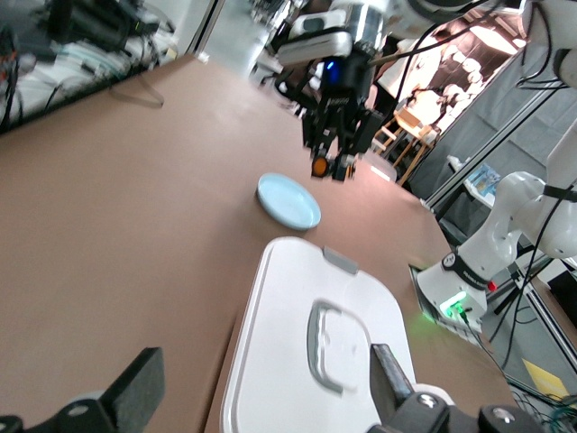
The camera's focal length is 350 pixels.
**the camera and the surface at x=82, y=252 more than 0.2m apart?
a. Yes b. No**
a. Yes

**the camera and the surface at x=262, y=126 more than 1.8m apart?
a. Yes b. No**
b. No

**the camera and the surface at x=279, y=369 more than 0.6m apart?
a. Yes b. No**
b. No

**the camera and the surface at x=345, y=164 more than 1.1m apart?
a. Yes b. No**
b. No

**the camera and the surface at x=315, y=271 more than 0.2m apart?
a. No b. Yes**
b. Yes

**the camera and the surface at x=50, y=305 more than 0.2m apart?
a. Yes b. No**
a. Yes

